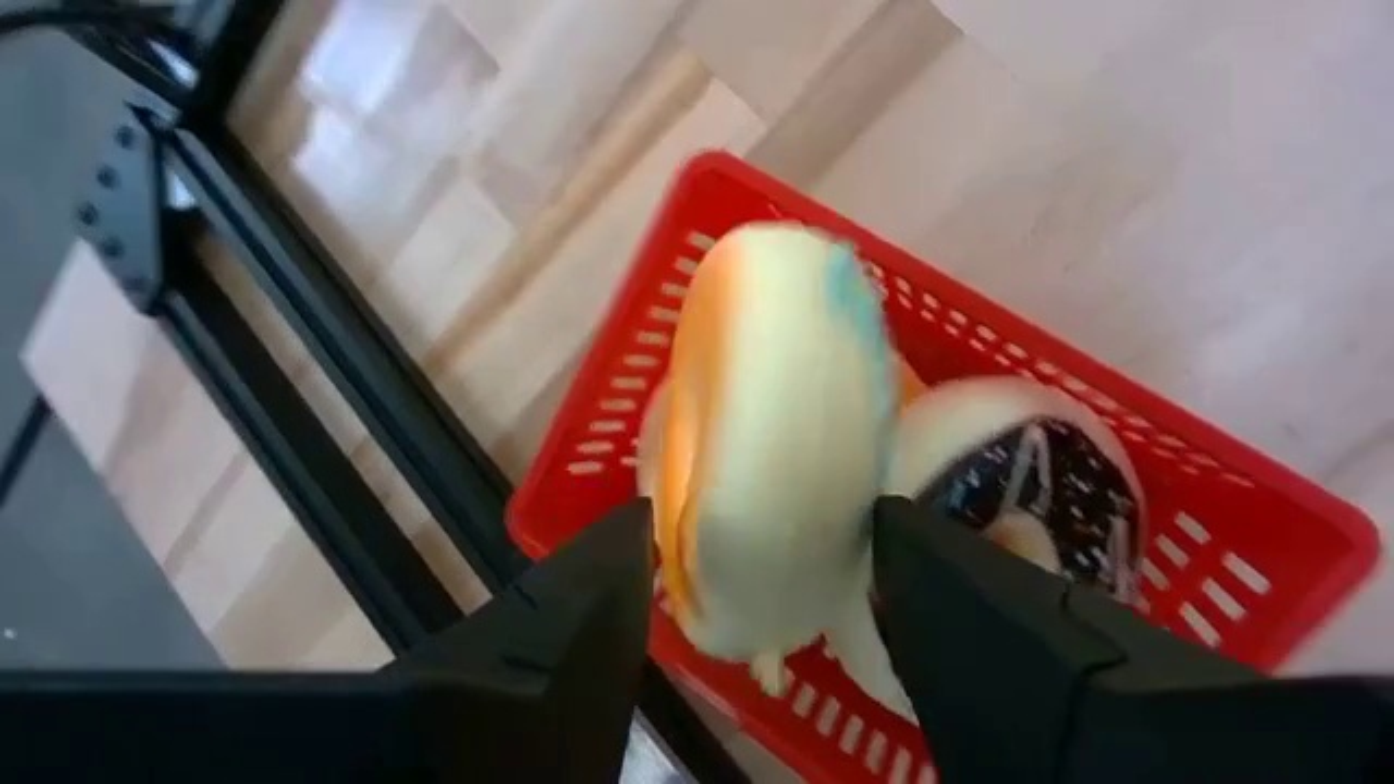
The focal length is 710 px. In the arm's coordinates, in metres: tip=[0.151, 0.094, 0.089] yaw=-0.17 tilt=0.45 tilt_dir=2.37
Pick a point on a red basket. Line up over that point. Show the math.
Red basket: at (1260, 552)
Spot straight below the gripper: (768, 521)
Error right in the image ≈ 0.084 m
Error up in the image ≈ -0.016 m
Image right, in the arm's axes = (cos(yaw), sin(yaw)) = (cos(-0.17), sin(-0.17)) = (0.986, -0.169)
Image up, in the arm's axes = (-sin(yaw), cos(yaw)) = (0.169, 0.986)
Move = error right · image right + error up · image up = 0.084 · (0.986, -0.169) + (-0.016) · (0.169, 0.986) = (0.080, -0.030) m
Goal = tip + move = (0.151, 0.094) + (0.080, -0.030) = (0.231, 0.064) m
Distance to move = √(0.080² + (-0.030)²) = 0.085 m
Lined up to begin with (within 0.02 m)? 0.085 ≥ 0.02, so no
